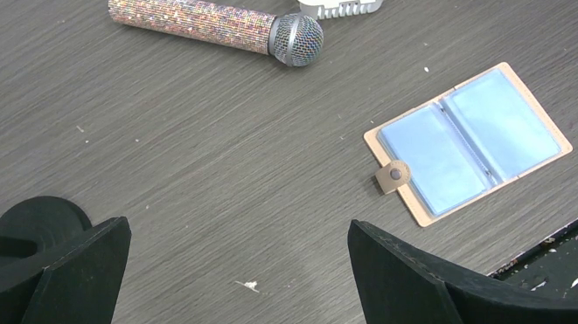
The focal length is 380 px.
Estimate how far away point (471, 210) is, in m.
0.343
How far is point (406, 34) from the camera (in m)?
0.392
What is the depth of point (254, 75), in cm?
39.9
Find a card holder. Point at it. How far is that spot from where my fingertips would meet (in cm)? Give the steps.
Where the fingertips would meet: pixel (236, 225), depth ~ 14.9 cm
Card holder: pixel (477, 138), depth ~ 34.7 cm
Ahead = object depth - fingertip depth = 34.7 - 14.9 = 19.8 cm
Right of the fingertips ~ 21.9 cm
Down from the fingertips ~ -5.6 cm
Total distance = sqrt(ahead**2 + right**2 + down**2) = sqrt(19.8**2 + 21.9**2 + (-5.6)**2) = 30.1 cm
